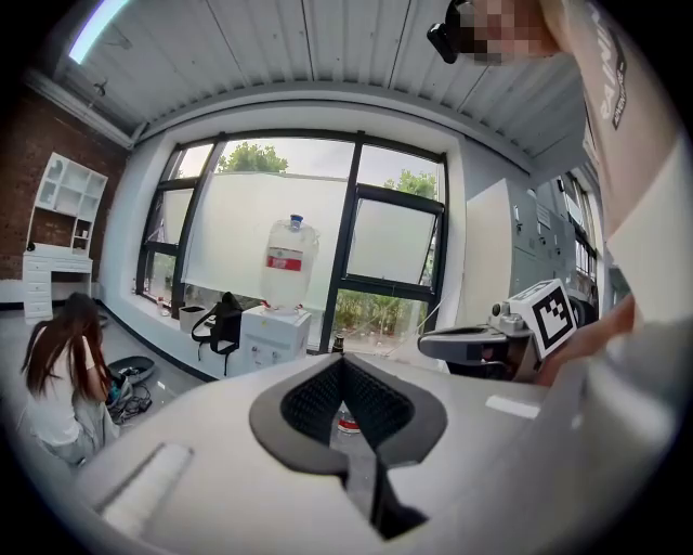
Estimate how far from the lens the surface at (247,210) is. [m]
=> Around 1.42 m
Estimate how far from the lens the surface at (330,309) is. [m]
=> Around 1.32 m
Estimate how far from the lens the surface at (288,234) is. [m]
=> Around 0.75 m
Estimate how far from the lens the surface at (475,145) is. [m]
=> Around 1.15 m
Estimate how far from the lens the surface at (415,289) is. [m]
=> Around 1.36 m
